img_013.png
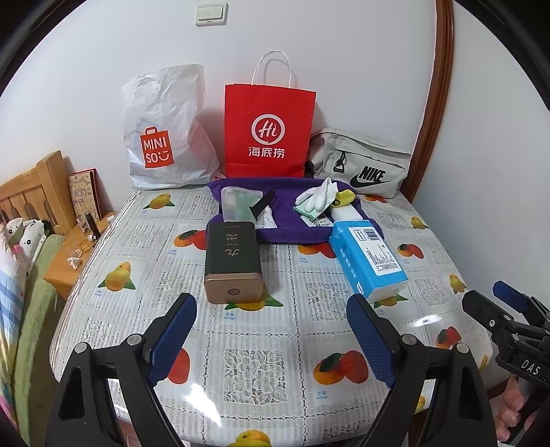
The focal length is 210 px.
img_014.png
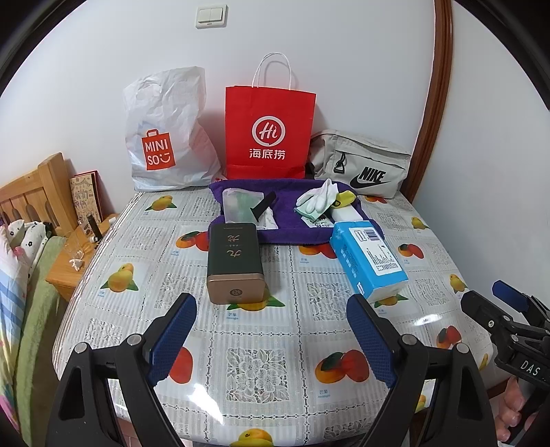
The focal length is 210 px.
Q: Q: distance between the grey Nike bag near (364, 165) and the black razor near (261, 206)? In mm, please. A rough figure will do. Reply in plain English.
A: Just about 350mm.
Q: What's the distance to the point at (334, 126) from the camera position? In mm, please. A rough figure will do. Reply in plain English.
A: The camera is 609mm from the point at (334, 126).
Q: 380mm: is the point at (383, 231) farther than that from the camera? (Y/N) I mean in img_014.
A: Y.
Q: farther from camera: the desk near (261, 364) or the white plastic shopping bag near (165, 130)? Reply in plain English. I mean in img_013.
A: My answer is the white plastic shopping bag.
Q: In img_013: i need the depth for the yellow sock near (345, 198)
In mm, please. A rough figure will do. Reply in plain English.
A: Its depth is about 450mm.
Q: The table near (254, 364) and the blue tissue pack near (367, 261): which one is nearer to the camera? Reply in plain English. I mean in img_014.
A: The table is in front.
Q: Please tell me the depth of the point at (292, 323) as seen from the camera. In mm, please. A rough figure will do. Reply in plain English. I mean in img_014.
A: Depth: 297mm.
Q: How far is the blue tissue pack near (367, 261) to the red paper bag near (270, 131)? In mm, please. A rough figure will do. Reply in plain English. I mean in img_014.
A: About 396mm apart.
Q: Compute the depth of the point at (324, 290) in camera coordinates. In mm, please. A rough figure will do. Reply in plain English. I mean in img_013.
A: Maybe 345mm.
